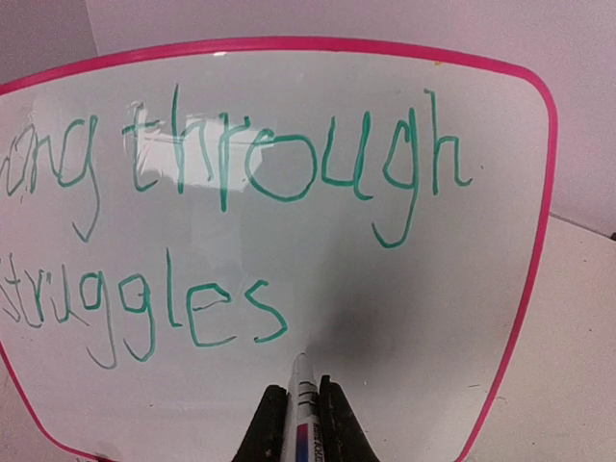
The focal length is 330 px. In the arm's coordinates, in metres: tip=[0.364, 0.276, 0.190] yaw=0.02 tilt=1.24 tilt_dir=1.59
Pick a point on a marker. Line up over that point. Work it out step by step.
Marker: pixel (302, 447)
Spot straight below the gripper: (308, 397)
Offset right in the image: about -0.002 m
Offset up in the image: about -0.019 m
Image right, in the arm's axes = (cos(yaw), sin(yaw)) = (cos(0.02), sin(0.02)) = (1.000, 0.020)
Image up, in the arm's axes = (-sin(yaw), cos(yaw)) = (-0.020, 1.000)
Move = offset right * image right + offset up * image up = -0.002 * (1.000, 0.020) + (-0.019) * (-0.020, 1.000) = (-0.002, -0.019) m
New position = tip + move = (0.364, 0.276) + (-0.002, -0.019) = (0.362, 0.257) m
Distance to move = sqrt((-0.002)^2 + (-0.019)^2) = 0.019 m
Lined up before the move (within 0.02 m)? 0.019 < 0.02, so yes
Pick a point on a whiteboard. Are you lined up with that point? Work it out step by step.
Whiteboard: pixel (225, 207)
Spot straight below the gripper: (308, 397)
Offset right in the image: about -0.034 m
Offset up in the image: about 0.077 m
Image right, in the arm's axes = (cos(yaw), sin(yaw)) = (cos(0.02), sin(0.02)) = (1.000, 0.020)
Image up, in the arm's axes = (-sin(yaw), cos(yaw)) = (-0.020, 1.000)
Move = offset right * image right + offset up * image up = -0.034 * (1.000, 0.020) + 0.077 * (-0.020, 1.000) = (-0.036, 0.076) m
New position = tip + move = (0.364, 0.276) + (-0.036, 0.076) = (0.328, 0.352) m
Distance to move = sqrt((-0.036)^2 + 0.076^2) = 0.084 m
Lined up (within 0.02 m)? 0.084 >= 0.02, so no
